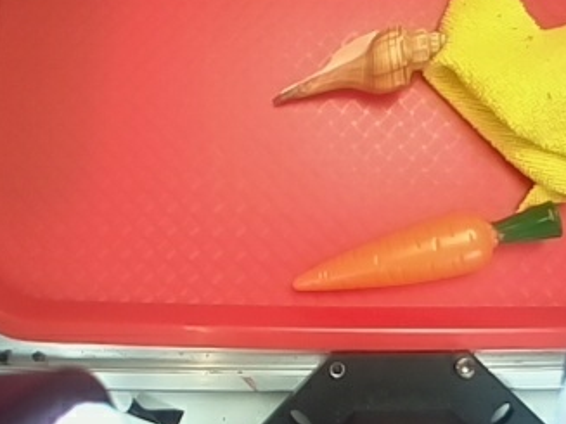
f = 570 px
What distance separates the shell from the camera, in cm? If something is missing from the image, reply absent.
25.8
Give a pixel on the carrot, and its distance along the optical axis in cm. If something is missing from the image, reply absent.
(416, 251), 25.8 cm
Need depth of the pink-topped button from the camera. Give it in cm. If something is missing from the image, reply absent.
absent
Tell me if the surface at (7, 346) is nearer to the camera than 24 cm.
no
